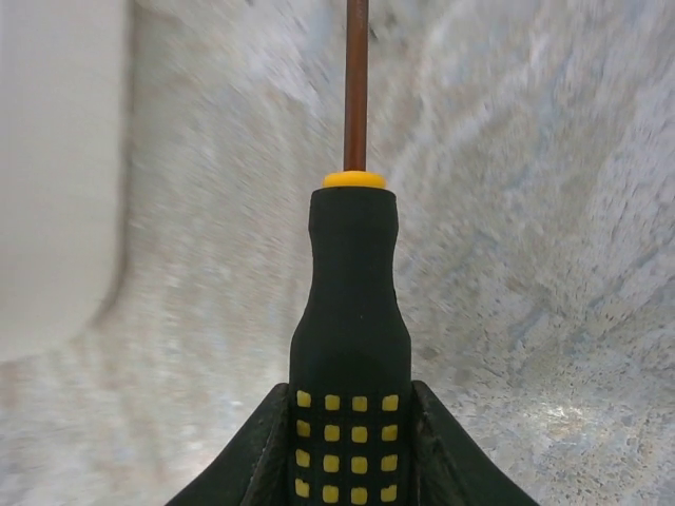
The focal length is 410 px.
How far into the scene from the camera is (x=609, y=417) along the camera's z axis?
0.13m

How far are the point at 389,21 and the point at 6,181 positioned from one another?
0.588 ft

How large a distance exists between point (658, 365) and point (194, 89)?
7.49 inches

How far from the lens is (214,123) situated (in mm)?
163

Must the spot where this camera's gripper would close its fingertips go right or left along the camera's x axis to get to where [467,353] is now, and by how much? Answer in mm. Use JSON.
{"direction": "right", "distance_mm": 40}

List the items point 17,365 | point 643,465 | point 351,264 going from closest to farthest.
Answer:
point 351,264 < point 643,465 < point 17,365

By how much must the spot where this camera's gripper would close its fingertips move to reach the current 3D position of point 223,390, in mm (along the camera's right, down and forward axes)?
(-47, 18, 63)

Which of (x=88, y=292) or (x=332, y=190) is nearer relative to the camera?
(x=332, y=190)

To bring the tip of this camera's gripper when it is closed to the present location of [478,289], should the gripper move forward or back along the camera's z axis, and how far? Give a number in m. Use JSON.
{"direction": "forward", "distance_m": 0.042}

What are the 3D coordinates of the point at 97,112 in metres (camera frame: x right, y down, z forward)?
(-0.103, -0.060, 0.173)

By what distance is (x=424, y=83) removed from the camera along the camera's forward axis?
144mm

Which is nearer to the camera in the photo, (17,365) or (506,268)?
(506,268)

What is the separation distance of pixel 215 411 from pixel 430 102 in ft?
0.46

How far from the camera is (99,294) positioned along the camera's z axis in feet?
0.56

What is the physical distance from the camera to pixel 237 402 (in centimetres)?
15.6

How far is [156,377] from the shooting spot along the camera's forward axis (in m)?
0.17

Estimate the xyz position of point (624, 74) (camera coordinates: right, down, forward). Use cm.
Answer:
(9.0, -5.7, 12.9)

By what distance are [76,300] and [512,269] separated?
0.561 feet

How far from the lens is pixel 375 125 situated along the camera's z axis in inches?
5.81

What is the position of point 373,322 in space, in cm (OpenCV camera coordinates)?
(0.6, 1.3, 7.8)

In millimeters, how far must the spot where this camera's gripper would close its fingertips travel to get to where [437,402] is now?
28

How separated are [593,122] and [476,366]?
8.7 cm

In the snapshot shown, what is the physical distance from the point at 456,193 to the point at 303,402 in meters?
0.09

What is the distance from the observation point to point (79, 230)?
173 mm

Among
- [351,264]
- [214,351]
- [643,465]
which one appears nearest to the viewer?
[351,264]

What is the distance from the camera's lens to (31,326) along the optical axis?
16.7 cm
